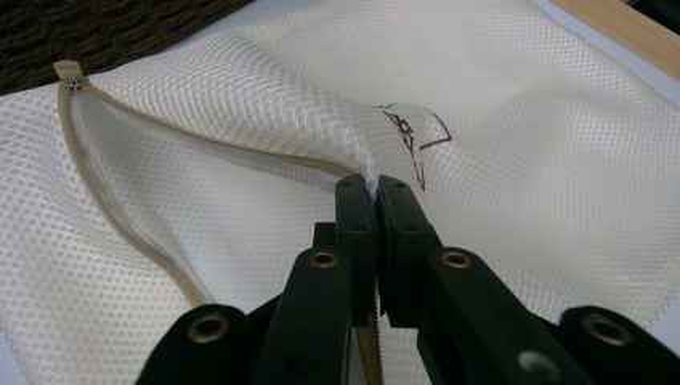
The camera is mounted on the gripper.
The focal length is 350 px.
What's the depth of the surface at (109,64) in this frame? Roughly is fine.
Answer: Around 22cm.
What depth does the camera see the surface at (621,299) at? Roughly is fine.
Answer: It's roughly 19cm from the lens.
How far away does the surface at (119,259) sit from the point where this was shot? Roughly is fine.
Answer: Somewhere near 16cm.
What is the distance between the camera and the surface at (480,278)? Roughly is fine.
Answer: Approximately 7cm.
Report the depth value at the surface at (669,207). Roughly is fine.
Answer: Somewhere near 21cm.
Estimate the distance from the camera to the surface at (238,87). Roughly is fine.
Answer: It's about 16cm away.
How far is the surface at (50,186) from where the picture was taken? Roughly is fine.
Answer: Somewhere near 16cm.
